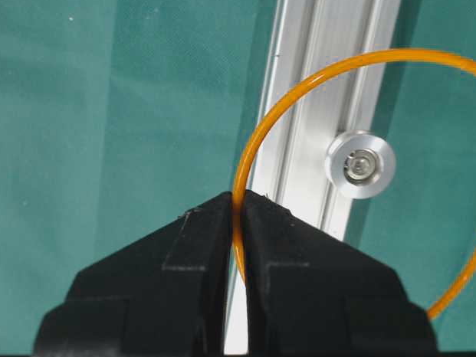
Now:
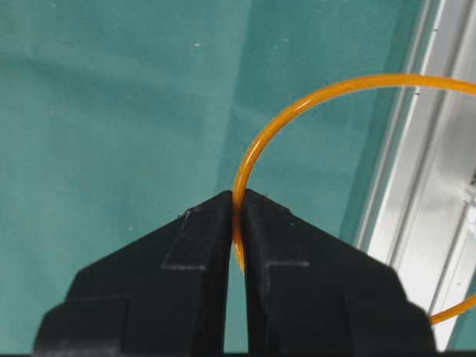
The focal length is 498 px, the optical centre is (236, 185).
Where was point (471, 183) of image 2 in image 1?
[336, 136]
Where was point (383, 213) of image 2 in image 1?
[260, 171]
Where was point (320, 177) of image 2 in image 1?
[204, 141]
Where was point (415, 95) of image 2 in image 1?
[276, 57]
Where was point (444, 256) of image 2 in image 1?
[320, 207]
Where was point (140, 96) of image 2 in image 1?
[19, 72]
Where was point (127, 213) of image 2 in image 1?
[20, 188]
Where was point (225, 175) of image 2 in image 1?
[111, 145]
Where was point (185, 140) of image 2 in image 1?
[69, 113]
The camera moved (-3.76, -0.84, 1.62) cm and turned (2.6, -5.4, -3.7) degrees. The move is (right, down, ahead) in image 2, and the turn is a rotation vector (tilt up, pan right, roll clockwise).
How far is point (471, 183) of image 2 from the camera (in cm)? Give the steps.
In image 1: (336, 136)
Lens distortion: small
Without the rotation = (336, 136) rotated by (-2.6, 5.4, 3.7) degrees = (388, 166)
Shift in x = 388 − 471 = -83 px
Pixels from centre = 388 − 236 = 152 px
Depth = (focal length × move right − pixels from centre × move ahead) ÷ shift = (498 × (-3.76) − 152 × 1.62) ÷ (-83) = (-1872.48 − 246.24) ÷ (-83) = -2118.72 ÷ (-83) = 25.5 cm
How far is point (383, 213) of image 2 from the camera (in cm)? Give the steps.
In image 1: (260, 171)
Lens distortion: small
Without the rotation = (260, 171) rotated by (-2.6, 5.4, 3.7) degrees = (307, 197)
Shift in x = 307 − 383 = -76 px
Pixels from centre = 307 − 236 = 71 px
Depth = (focal length × move right − pixels from centre × move ahead) ÷ shift = (498 × (-3.76) − 71 × 1.62) ÷ (-76) = (-1872.48 − 115.02) ÷ (-76) = -1987.5 ÷ (-76) = 26.2 cm
